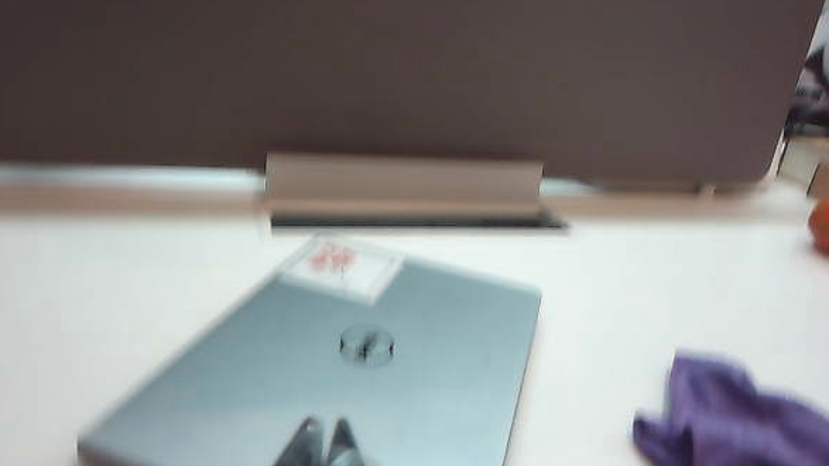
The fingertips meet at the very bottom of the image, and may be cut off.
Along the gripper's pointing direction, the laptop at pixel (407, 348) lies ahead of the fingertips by 30 cm.
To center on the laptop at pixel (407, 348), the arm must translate right.
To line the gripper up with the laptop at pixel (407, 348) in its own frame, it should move 2 cm to the right and 26 cm down.
